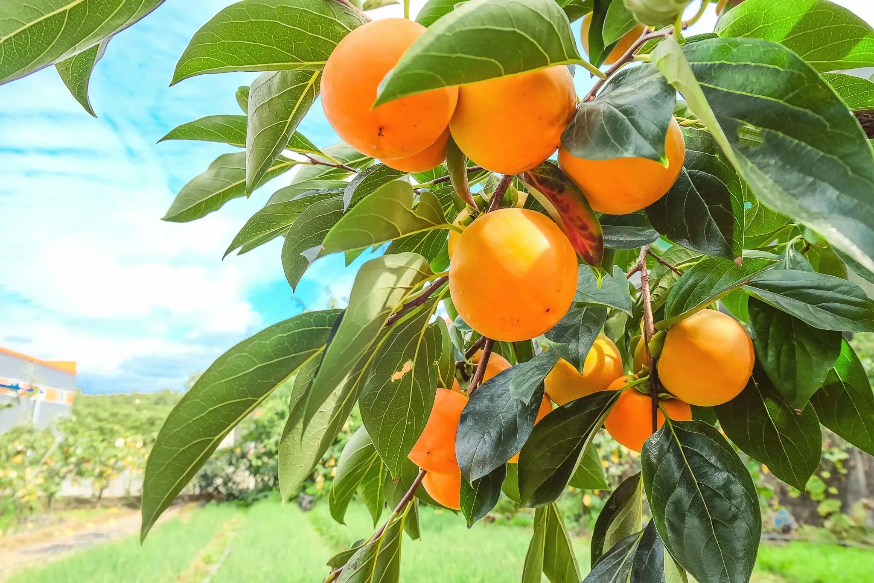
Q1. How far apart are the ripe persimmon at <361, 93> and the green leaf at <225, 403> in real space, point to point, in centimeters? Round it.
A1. 18 centimeters

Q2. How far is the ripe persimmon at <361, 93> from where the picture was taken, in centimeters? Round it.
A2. 31 centimeters

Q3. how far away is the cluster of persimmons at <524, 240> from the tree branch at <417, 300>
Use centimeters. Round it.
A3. 9 centimeters

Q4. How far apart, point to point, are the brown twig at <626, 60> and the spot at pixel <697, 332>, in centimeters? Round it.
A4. 22 centimeters

